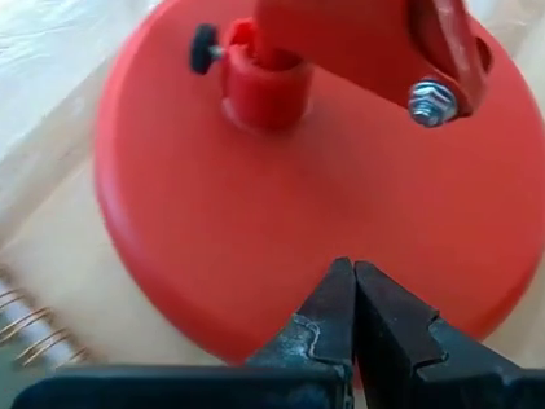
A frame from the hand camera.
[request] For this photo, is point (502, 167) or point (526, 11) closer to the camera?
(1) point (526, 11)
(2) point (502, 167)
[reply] (2)
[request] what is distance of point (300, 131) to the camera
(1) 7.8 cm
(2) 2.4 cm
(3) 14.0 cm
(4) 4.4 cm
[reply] (3)
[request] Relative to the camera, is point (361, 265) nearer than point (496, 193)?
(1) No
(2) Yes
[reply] (2)
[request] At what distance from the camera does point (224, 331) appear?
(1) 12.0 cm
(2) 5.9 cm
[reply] (1)
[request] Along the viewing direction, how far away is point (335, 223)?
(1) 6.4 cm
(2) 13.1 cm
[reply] (2)
